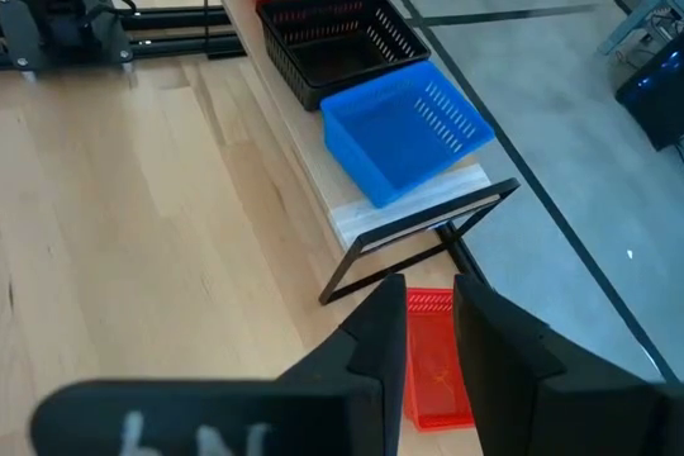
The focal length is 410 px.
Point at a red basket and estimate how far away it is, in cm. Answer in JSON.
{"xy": [437, 404], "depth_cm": 48.6}
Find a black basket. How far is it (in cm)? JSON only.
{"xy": [338, 42], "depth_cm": 51.9}
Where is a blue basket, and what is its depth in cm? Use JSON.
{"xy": [403, 126], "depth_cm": 45.4}
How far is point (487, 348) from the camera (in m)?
0.08
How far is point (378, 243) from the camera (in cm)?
37.2
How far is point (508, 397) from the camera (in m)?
0.07
